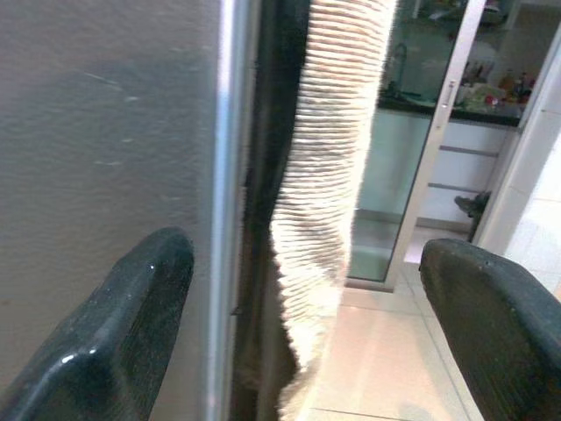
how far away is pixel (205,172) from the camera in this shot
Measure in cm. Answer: The range from the camera to pixel (205,172) is 9.7 cm.
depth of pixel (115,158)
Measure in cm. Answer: Seen from the camera, pixel (115,158) lies at a depth of 9.8 cm.
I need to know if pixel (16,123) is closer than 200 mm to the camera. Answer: Yes
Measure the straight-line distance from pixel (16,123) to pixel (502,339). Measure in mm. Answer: Taking depth into account, pixel (16,123) and pixel (502,339) are 132 mm apart.
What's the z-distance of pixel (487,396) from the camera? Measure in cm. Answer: Along the camera's viewing axis, pixel (487,396) is 6.8 cm out.
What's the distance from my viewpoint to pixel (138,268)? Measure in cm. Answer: Pixel (138,268) sits 6.9 cm from the camera.
